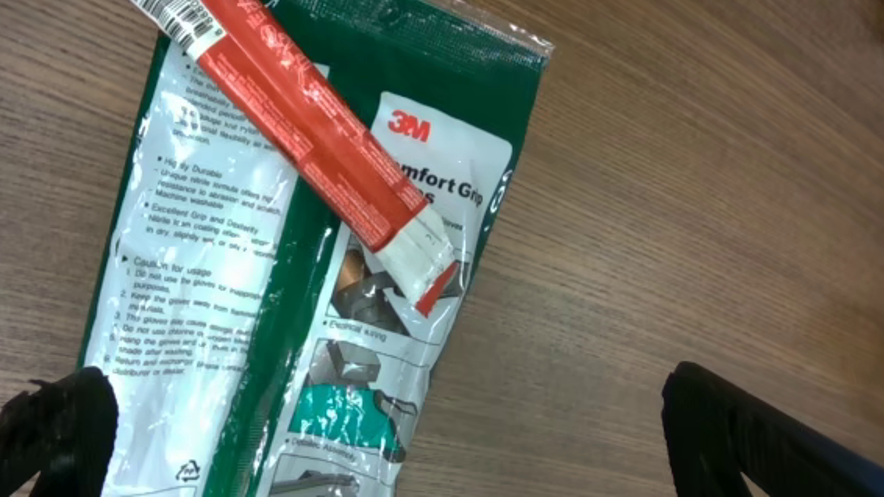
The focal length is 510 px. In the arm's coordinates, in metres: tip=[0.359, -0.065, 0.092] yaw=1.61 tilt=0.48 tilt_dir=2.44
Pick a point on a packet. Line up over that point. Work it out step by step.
Packet: pixel (260, 338)
Where the gripper would land: (311, 284)
Offset right in the image ~ -0.019 m
Offset up in the image ~ -0.018 m
Image right, in the arm's axes = (cos(yaw), sin(yaw)) = (cos(1.61), sin(1.61)) = (-0.039, 0.999)
Image up, in the arm's axes = (-sin(yaw), cos(yaw)) = (-0.999, -0.039)
Move = offset right * image right + offset up * image up = -0.019 * (-0.039, 0.999) + (-0.018) * (-0.999, -0.039) = (0.019, -0.018) m
New position = tip + move = (0.359, -0.065) + (0.019, -0.018) = (0.378, -0.083) m
Distance to move = sqrt(0.019**2 + (-0.018)**2) = 0.026 m
Already lined up (within 0.02 m)? 0.026 >= 0.02, so no
